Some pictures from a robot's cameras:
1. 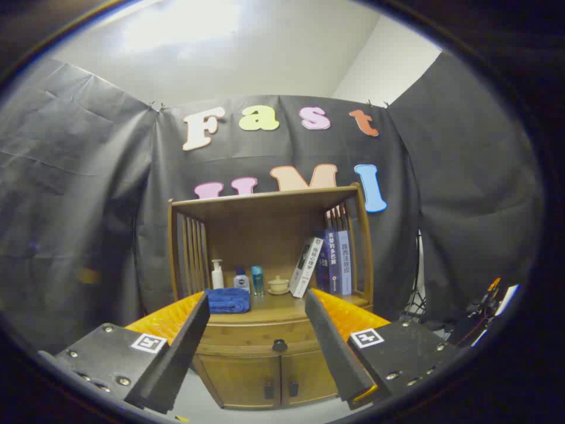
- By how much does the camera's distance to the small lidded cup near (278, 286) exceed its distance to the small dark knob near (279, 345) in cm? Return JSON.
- {"value_cm": 30.4}
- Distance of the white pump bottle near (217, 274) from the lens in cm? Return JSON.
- {"value_cm": 70.5}
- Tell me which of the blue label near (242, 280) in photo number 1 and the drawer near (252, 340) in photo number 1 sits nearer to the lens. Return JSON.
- {"value": "drawer"}
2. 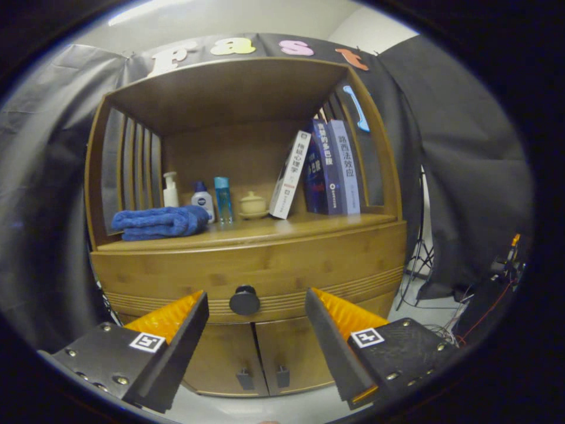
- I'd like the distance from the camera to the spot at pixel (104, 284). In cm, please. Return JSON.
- {"value_cm": 20.0}
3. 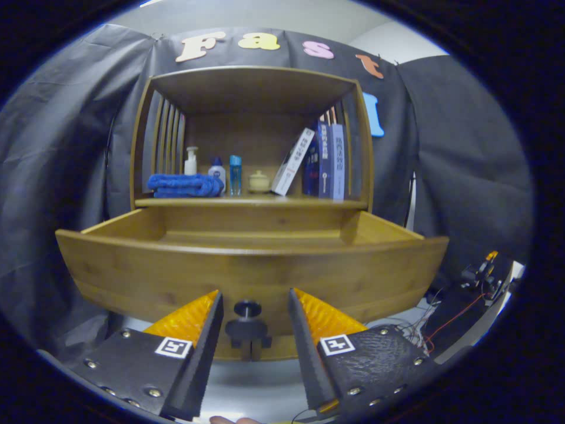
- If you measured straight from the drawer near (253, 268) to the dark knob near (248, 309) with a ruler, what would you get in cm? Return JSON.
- {"value_cm": 4.1}
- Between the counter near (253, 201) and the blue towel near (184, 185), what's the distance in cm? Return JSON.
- {"value_cm": 17.3}
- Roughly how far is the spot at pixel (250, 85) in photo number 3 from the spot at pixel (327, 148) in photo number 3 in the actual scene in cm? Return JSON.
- {"value_cm": 31.7}
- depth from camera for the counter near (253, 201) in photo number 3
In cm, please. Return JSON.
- {"value_cm": 39.1}
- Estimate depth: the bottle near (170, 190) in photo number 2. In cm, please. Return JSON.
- {"value_cm": 49.7}
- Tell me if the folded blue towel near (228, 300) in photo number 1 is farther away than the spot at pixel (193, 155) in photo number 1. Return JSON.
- {"value": false}
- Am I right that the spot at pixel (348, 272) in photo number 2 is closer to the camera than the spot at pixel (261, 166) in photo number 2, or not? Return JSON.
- {"value": true}
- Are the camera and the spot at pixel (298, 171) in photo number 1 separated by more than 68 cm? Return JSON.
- {"value": true}
